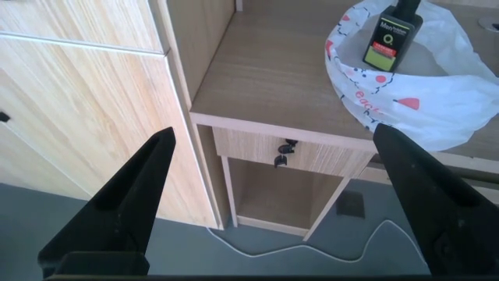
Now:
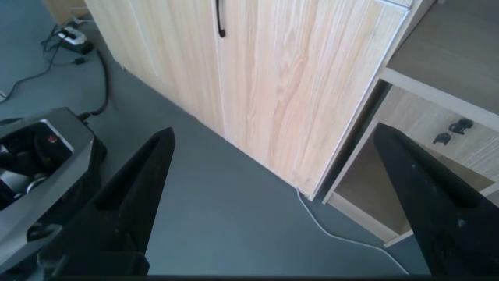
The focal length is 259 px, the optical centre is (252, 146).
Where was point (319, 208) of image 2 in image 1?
[232, 233]
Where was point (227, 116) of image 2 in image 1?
[88, 187]
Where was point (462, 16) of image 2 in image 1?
[264, 20]
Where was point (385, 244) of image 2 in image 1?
[304, 239]
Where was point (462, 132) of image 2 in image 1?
[292, 150]
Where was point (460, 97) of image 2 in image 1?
[271, 123]
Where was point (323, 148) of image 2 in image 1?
[194, 191]
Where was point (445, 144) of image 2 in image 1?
[286, 163]
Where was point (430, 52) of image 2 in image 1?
[237, 74]
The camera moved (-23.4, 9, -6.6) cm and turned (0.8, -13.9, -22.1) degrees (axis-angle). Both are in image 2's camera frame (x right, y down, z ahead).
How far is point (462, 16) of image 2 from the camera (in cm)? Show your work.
In image 1: (264, 20)
Lens distortion: small
With the camera's turn undone = (264, 20) rotated by (-0.8, 13.9, 22.1) degrees = (377, 43)
Disparity in x = 377 - 462 = -85 px
Pixels from centre = 377 - 252 = 125 px
Depth = (focal length * move right - pixels from centre * move ahead) / disparity = (259 * (-23.4) - 125 * (-6.6)) / (-85) = (-6060.6 - (-825)) / (-85) = -5235.6 / (-85) = 61.6 cm
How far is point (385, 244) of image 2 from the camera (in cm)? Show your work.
In image 1: (304, 239)
Lens distortion: small
With the camera's turn undone = (304, 239) rotated by (-0.8, 13.9, 22.1) degrees = (329, 275)
Disparity in x = 329 - 385 = -56 px
Pixels from centre = 329 - 252 = 77 px
Depth = (focal length * move right - pixels from centre * move ahead) / disparity = (259 * (-23.4) - 77 * (-6.6)) / (-56) = (-6060.6 - (-508.2)) / (-56) = -5552.4 / (-56) = 99.1 cm
